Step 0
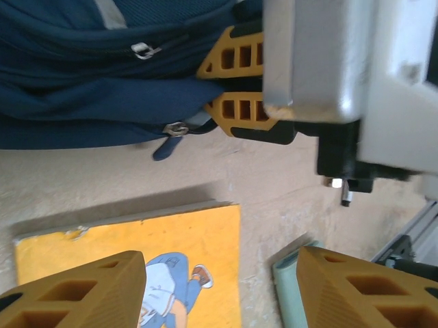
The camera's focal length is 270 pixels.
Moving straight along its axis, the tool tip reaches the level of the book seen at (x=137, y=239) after 2.5 inches.
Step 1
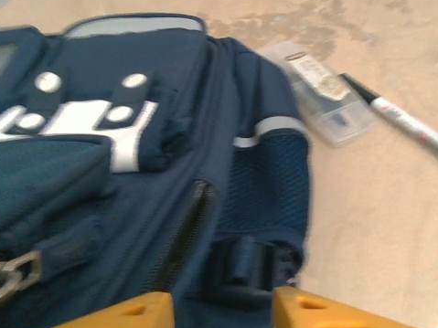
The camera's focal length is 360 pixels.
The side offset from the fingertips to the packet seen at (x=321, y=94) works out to 3.2 inches right.
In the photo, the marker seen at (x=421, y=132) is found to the right of the gripper.
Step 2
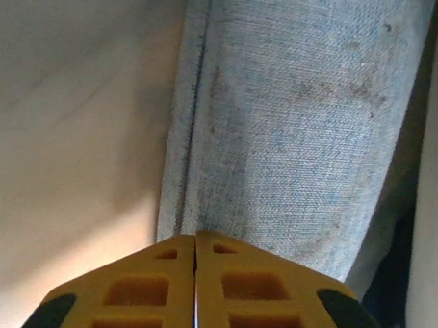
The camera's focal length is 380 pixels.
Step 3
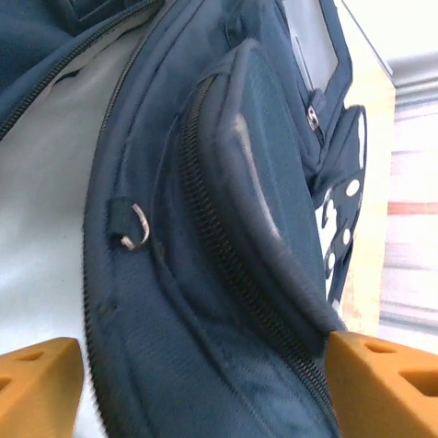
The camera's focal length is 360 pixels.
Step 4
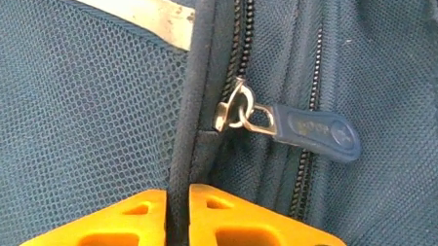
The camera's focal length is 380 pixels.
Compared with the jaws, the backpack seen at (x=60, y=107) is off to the left.
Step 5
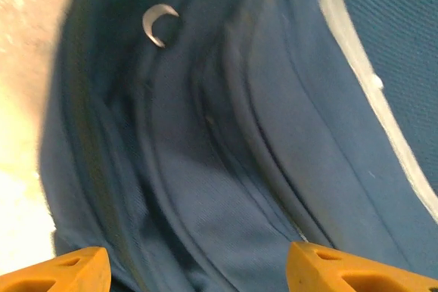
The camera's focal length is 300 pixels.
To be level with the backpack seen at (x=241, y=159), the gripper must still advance 2.1 inches.
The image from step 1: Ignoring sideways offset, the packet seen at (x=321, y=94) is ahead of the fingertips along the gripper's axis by 9.1 inches.
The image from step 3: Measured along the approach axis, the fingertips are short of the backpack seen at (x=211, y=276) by 0.5 inches.
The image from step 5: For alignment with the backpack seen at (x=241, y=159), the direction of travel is right.
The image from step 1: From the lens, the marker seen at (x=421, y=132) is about 10.8 inches away.
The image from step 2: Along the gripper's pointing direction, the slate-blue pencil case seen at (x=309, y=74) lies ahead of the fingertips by 0.6 inches.
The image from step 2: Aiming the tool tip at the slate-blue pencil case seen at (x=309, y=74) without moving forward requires 1.0 inches right and 1.6 inches up.
